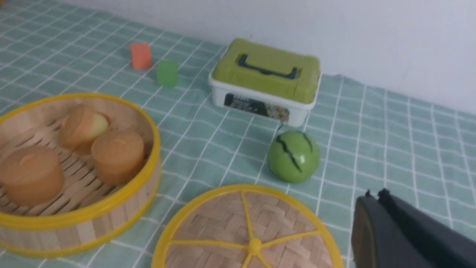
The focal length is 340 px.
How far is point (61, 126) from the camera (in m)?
0.495
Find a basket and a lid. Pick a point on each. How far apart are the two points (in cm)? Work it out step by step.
Basket: at (123, 208), depth ≈ 40.5 cm
Lid: at (219, 226), depth ≈ 41.7 cm
Gap in the image plane ≈ 11.7 cm
Depth gap = 41.7 − 40.5 = 1.2 cm
Straight-line distance = √(gap in the image plane² + depth gap²) = √(11.7² + 1.2²) = 11.8 cm
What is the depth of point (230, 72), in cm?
59.8
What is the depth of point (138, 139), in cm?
46.2
